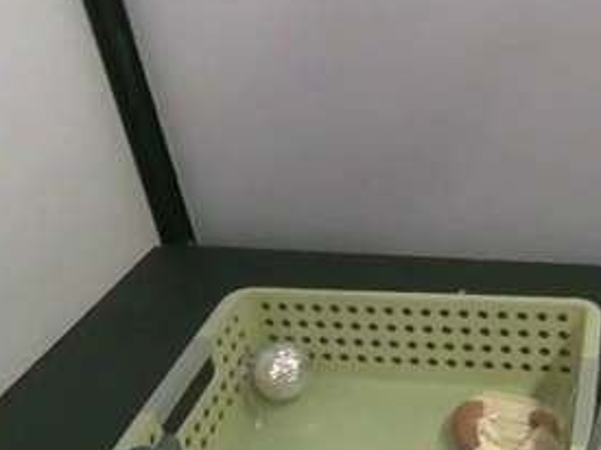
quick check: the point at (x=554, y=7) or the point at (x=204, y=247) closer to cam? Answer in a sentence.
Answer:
Comparing the point at (x=554, y=7) with the point at (x=204, y=247), the nearer to the camera is the point at (x=554, y=7).
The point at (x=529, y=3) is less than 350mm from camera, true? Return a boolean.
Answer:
False
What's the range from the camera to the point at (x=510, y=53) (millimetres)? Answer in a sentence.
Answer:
The scene depth at the point at (x=510, y=53) is 764mm.
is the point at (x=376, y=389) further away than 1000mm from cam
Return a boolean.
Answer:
False
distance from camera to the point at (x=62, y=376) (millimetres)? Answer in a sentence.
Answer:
The range from the camera to the point at (x=62, y=376) is 823mm.
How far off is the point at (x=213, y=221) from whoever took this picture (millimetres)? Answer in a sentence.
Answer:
Measured from the camera, the point at (x=213, y=221) is 1027mm away.
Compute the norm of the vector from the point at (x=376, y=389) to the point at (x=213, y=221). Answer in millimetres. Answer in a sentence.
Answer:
The distance from the point at (x=376, y=389) to the point at (x=213, y=221) is 396mm.
